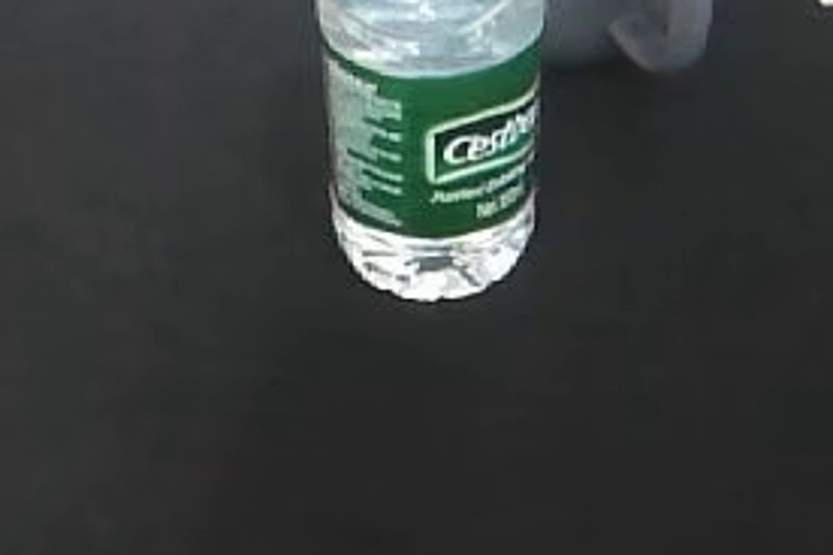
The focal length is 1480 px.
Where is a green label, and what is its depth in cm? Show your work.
Location: (436, 146)
Endpoints: (334, 142), (536, 139)
Apparent span = √((536 − 334)² + (142 − 139)²) = 202 px
True span ≈ 5.3 cm
Distance from the camera = focal length × true span ÷ apparent span = 1480 × 5.3 ÷ 202 = 38.8 cm
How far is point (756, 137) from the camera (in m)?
0.473
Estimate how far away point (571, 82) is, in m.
0.497
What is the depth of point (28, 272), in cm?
43.4
